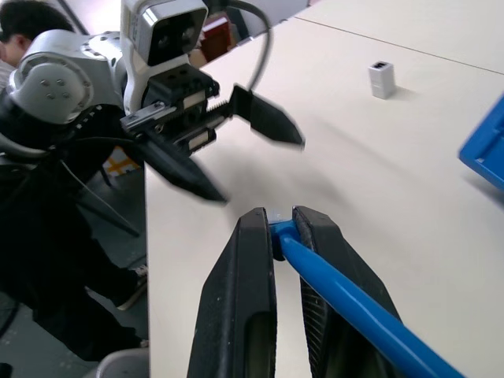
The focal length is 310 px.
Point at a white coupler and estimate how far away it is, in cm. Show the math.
Location: (382, 78)
Edges: (380, 61), (384, 98)
Size in the image = sqrt((384 - 380)^2 + (98 - 61)^2) = 37 px
True size ≈ 3.9 cm
Depth = focal length * true size / size in the image = 310 * 3.9 / 37 = 32.7 cm
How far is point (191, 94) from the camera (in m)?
0.213
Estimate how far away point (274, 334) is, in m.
0.057
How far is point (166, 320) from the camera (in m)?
0.251
